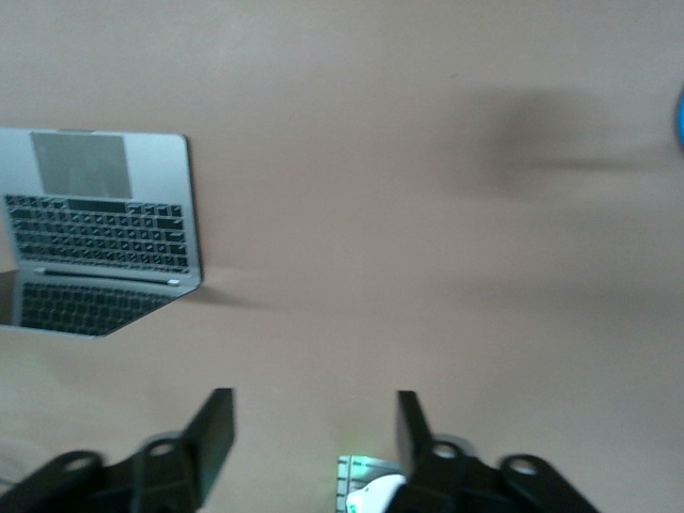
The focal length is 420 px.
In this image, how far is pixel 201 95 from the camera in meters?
0.51

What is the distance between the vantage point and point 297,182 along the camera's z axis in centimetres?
53.1

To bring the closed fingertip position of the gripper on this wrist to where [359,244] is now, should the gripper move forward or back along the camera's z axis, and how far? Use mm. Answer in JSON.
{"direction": "forward", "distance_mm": 384}

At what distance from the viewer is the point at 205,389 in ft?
2.21

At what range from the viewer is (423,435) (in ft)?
0.40

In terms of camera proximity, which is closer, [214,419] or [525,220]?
[214,419]

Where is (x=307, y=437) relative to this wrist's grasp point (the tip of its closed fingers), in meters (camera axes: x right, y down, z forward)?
(-0.051, 0.237, 0.517)

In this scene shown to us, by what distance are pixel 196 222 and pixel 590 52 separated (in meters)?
0.52

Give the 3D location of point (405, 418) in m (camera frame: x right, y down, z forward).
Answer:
(0.020, 0.053, 0.136)

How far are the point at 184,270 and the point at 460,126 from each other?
0.42m

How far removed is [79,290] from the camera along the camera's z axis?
56.5 cm

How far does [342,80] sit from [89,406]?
69.6cm

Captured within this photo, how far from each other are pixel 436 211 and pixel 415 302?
0.430ft

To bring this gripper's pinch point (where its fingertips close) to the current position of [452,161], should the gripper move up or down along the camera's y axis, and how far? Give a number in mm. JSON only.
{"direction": "up", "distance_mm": 175}

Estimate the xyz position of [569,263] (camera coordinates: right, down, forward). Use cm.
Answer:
(28.3, 0.7, 51.8)

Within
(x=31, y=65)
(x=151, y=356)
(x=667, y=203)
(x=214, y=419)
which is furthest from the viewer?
(x=151, y=356)

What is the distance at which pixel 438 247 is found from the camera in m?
0.54

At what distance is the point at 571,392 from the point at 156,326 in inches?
24.58

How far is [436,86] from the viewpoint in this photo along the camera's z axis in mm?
469

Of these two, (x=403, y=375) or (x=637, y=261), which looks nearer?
(x=637, y=261)

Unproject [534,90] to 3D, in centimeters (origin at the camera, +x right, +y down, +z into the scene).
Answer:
(21.1, -18.7, 45.6)

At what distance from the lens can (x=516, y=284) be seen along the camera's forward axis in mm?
537

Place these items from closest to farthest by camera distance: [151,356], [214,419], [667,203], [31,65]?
[214,419]
[667,203]
[31,65]
[151,356]

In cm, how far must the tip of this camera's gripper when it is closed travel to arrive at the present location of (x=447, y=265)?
40.8

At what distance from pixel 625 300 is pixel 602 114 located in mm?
237

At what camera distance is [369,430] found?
2.155 ft

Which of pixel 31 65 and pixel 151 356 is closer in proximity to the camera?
pixel 31 65
